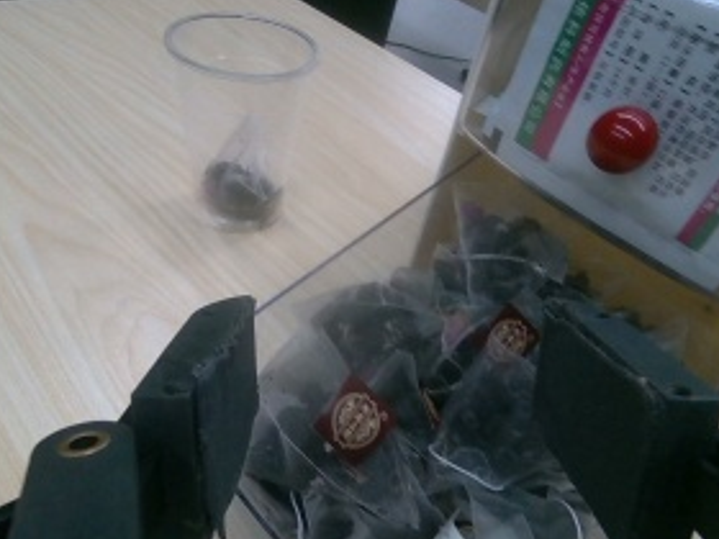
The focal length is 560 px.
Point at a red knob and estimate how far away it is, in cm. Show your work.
Position in the image: (625, 134)
Endpoints: (599, 116), (643, 160)
Size in pixels = √((643 − 599)² + (160 − 116)²) = 62 px
True size ≈ 1.6 cm
Depth = focal length × true size / size in pixels = 560 × 1.6 / 62 = 14.5 cm
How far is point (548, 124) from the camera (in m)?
0.170
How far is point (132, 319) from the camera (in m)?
0.252
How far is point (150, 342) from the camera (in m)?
0.245
